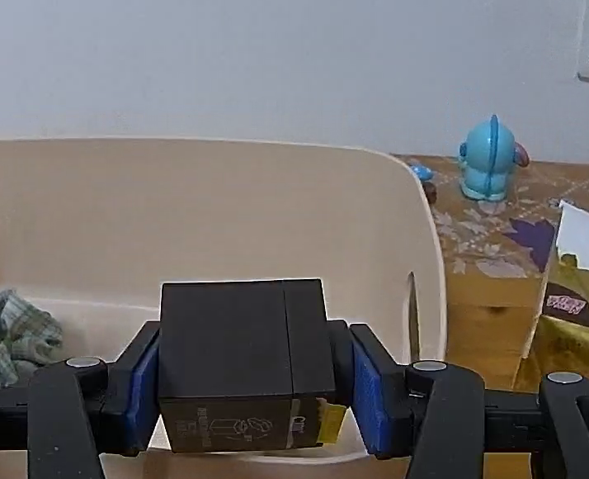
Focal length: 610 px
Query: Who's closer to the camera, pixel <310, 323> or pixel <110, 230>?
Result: Pretty sure it's pixel <310, 323>.
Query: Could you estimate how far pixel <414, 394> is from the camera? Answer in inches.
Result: I'd estimate 4.1 inches.
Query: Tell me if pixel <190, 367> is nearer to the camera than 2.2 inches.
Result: no
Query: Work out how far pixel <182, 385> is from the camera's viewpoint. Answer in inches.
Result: 4.7 inches.
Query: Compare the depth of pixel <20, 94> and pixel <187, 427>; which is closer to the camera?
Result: Pixel <187, 427> sits closer.
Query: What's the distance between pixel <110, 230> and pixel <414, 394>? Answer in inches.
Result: Best guess: 11.6 inches.
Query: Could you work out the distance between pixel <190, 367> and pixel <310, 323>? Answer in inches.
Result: I get 1.1 inches.
